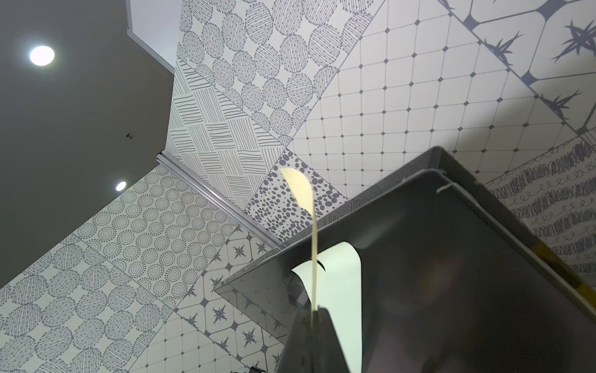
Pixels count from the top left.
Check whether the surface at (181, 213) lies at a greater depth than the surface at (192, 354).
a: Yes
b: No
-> a: Yes
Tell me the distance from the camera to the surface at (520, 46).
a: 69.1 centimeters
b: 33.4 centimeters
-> b: 33.4 centimeters
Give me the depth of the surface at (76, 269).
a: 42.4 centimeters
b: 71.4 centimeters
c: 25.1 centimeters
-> b: 71.4 centimeters
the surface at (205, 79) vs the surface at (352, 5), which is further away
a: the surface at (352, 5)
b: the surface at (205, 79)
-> b: the surface at (205, 79)
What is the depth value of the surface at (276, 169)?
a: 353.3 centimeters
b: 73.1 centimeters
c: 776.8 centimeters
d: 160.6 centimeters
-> b: 73.1 centimeters
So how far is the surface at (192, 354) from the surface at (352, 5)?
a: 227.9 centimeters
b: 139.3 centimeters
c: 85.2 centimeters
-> c: 85.2 centimeters
